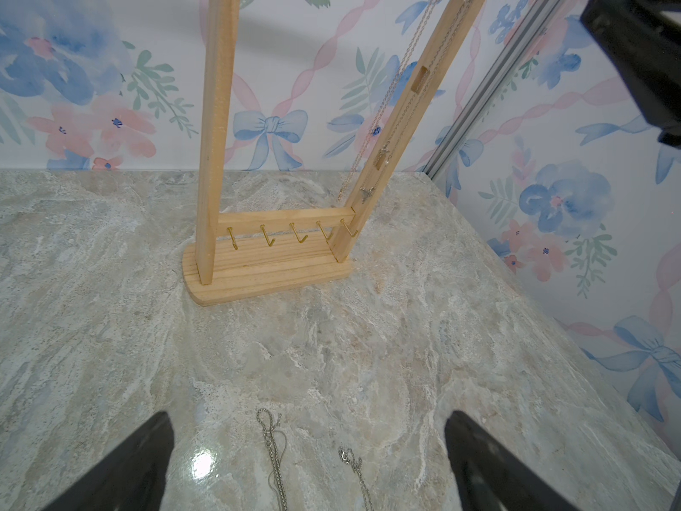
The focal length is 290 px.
Operator: 37 cm forward along the gripper axis — would that still leave it short of the pine jewelry display stand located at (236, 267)? (Y/N)
Robot: N
Operator: Give me the side offset to the pine jewelry display stand, measured from the fingertips. I need it in cm.
Robot: 10.1 cm to the left, roughly.
